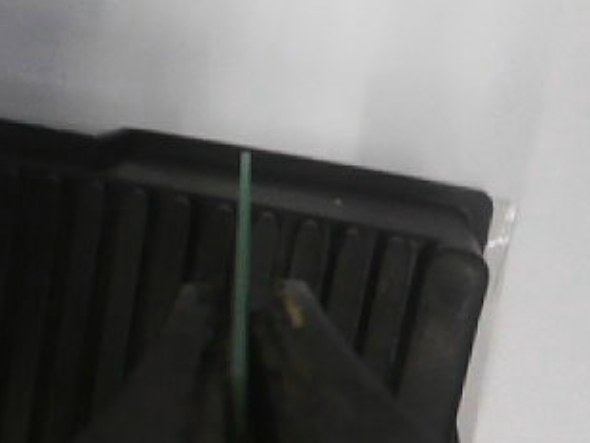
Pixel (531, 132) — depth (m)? Pixel (531, 132) sits about 0.239 metres away.
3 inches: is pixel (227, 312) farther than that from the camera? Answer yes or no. yes
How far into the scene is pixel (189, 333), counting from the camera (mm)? That's 100 millimetres.
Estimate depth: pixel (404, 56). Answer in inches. The depth is 9.2 inches.
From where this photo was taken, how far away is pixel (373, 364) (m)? I'd estimate 0.206 metres.
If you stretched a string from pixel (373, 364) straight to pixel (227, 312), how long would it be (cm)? Somewhere around 10.5 centimetres.
